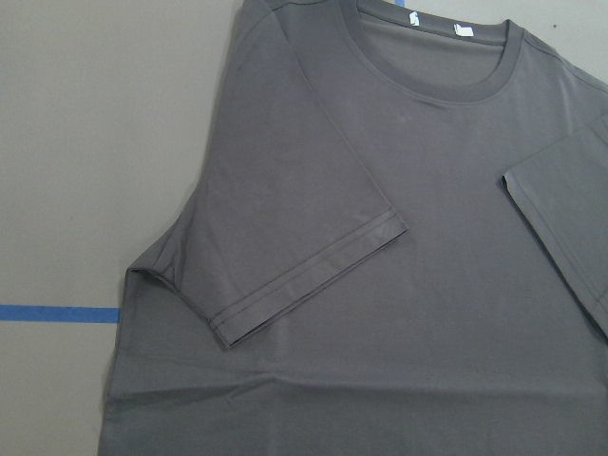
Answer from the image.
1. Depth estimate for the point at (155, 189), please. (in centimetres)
roughly 32.8 cm
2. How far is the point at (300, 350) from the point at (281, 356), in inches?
roughly 0.6 in
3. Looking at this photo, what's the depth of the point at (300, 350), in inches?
roughly 12.4 in
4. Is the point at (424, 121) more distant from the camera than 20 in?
no
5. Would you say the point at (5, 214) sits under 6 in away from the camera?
no
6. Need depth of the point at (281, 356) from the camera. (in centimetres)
roughly 31.0 cm
